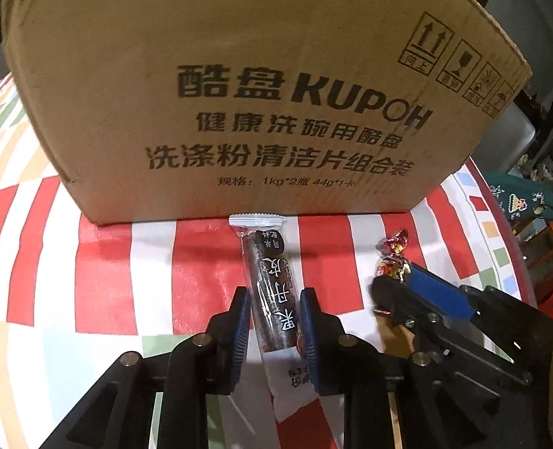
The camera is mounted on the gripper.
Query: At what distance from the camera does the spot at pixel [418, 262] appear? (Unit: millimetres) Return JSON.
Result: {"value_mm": 159}
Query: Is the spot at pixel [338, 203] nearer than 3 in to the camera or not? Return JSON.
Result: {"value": false}
